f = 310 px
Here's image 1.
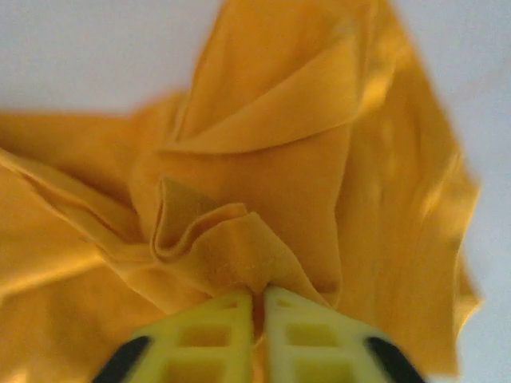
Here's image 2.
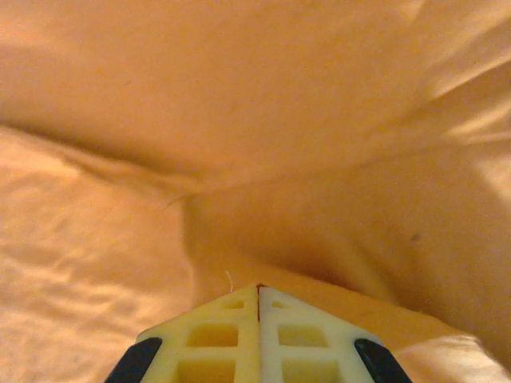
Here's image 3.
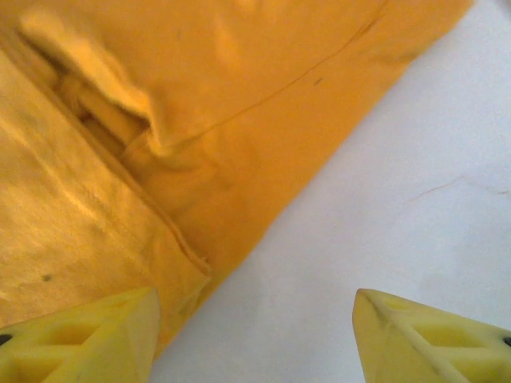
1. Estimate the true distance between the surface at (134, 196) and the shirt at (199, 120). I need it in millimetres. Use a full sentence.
A straight line from the surface at (134, 196) to the shirt at (199, 120) would be 51 mm long.
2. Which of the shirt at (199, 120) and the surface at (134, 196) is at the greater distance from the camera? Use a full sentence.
Seen from the camera, of the shirt at (199, 120) and the surface at (134, 196) the further one is the shirt at (199, 120).
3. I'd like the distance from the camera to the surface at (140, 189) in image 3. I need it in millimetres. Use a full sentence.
The distance between the camera and the surface at (140, 189) in image 3 comes out to 140 mm.
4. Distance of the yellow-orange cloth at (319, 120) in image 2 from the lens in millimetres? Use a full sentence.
The distance between the lens and the yellow-orange cloth at (319, 120) in image 2 is 124 mm.
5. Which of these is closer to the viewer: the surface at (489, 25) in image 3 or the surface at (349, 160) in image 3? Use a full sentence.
Between the surface at (349, 160) in image 3 and the surface at (489, 25) in image 3, the nearer to the camera turns out to be the surface at (349, 160) in image 3.
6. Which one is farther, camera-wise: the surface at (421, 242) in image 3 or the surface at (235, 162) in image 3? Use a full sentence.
Of the surface at (421, 242) in image 3 and the surface at (235, 162) in image 3, the more remote from the camera is the surface at (421, 242) in image 3.
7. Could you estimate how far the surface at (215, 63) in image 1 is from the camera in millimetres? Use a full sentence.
Along the camera's viewing axis, the surface at (215, 63) in image 1 is 151 mm out.
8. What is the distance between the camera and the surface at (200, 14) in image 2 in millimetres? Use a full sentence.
The estimated depth of the surface at (200, 14) in image 2 from the camera is 127 mm.
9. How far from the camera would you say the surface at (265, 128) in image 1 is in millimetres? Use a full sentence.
The surface at (265, 128) in image 1 has a depth from the camera of 143 mm.
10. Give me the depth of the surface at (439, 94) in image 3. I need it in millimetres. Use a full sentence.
The distance between the lens and the surface at (439, 94) in image 3 is 214 mm.
